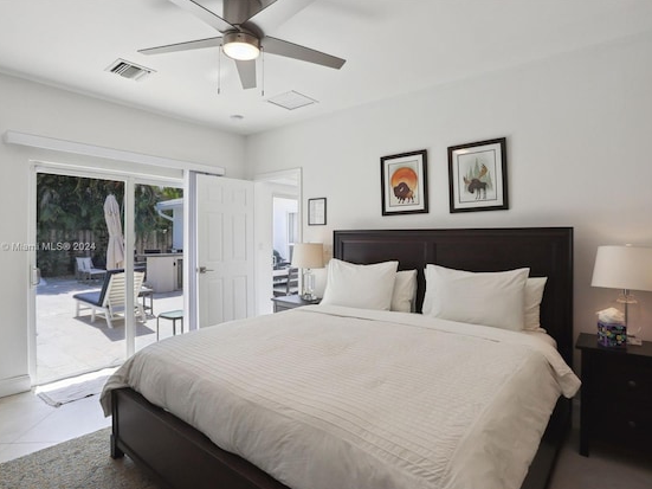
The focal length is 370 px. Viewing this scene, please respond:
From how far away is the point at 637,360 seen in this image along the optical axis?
2127 millimetres

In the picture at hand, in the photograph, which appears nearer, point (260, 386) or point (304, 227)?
point (260, 386)

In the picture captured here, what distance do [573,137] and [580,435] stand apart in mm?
1988

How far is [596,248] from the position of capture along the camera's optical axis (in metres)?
2.59

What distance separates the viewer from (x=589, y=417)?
226 centimetres

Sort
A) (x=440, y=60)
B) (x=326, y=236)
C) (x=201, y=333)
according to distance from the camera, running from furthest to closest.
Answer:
1. (x=326, y=236)
2. (x=440, y=60)
3. (x=201, y=333)

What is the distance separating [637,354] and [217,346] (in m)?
2.37

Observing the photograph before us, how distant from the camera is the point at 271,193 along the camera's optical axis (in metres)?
5.29

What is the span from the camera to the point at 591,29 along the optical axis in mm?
2430

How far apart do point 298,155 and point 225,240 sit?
1346 mm

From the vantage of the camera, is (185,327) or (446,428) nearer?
(446,428)

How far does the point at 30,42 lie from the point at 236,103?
1642 millimetres

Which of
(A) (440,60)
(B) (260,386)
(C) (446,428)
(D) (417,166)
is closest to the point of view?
(C) (446,428)

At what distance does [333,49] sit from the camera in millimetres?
2664

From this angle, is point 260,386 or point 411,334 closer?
point 260,386

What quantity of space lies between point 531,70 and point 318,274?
2.68m

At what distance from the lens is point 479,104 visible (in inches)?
122

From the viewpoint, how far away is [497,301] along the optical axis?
8.10ft

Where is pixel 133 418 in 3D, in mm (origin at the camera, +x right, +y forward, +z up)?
(-1041, 1979, -938)

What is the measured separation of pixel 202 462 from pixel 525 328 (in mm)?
2165

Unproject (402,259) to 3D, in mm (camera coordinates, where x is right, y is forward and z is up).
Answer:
(695, 3357, -139)

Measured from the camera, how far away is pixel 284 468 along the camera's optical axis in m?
1.24

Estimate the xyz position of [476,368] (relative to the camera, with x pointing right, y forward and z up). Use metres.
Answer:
(0.69, 1.69, -0.57)
